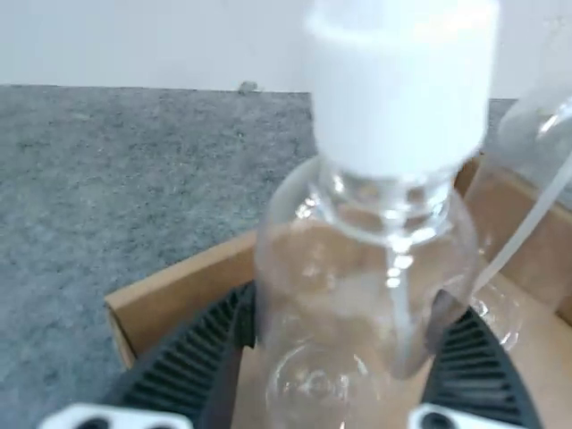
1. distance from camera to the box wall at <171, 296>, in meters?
0.119 m.
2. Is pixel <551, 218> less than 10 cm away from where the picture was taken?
No.
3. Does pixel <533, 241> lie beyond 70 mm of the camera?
Yes.
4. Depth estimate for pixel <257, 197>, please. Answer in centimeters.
20.3 cm.
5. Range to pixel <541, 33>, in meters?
0.252 m.
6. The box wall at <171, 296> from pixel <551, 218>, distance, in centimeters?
13.8 cm.
